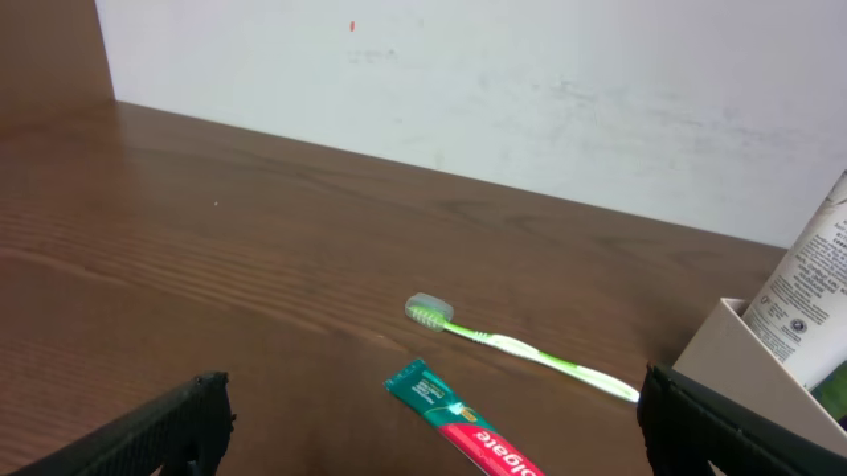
1. If something were placed exactly halfway between the white tube and the toothpaste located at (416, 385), would it appear to the right of the white tube?
no
2. If the toothpaste and the white tube are sorted by x with reverse=True, which ends up last, the toothpaste or the white tube?
the toothpaste
